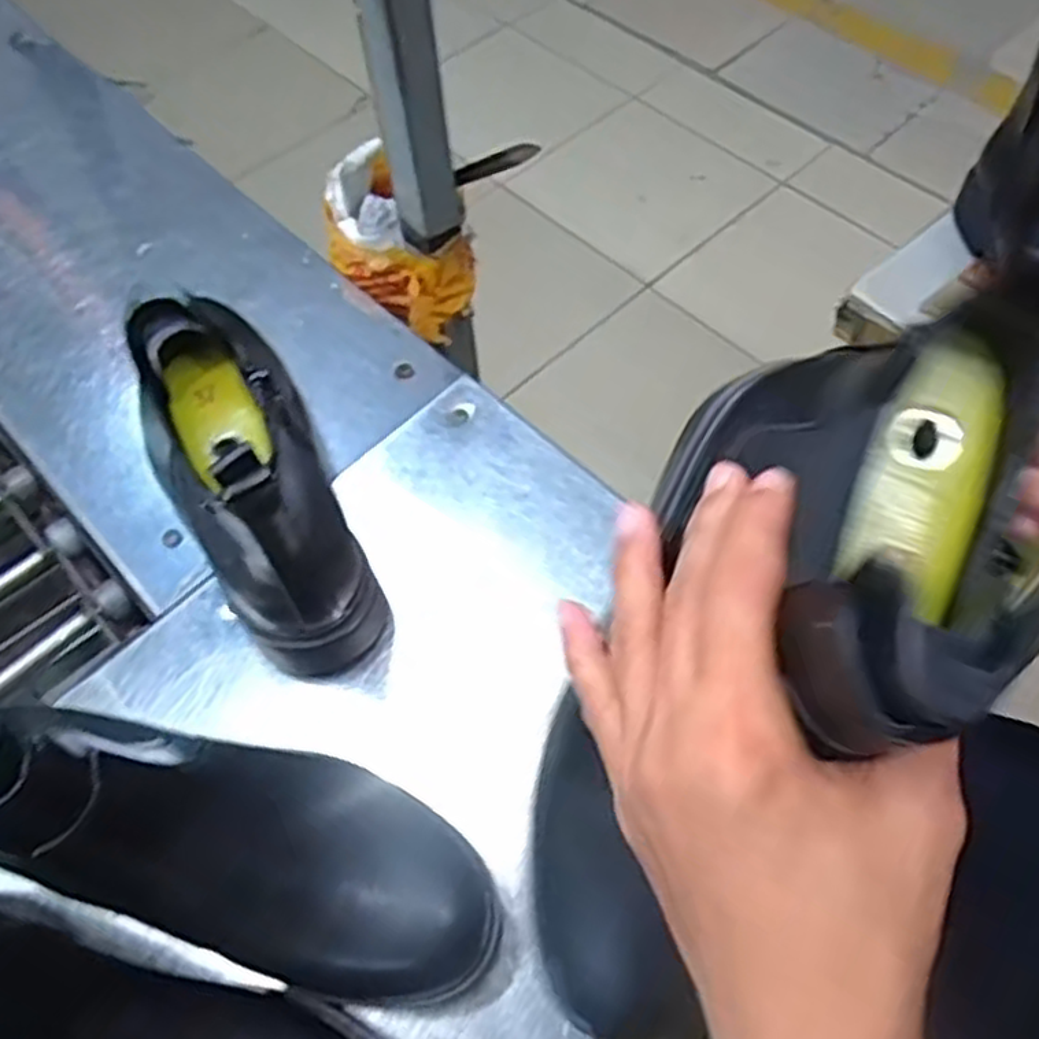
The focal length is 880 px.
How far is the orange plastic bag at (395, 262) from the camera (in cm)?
60.7
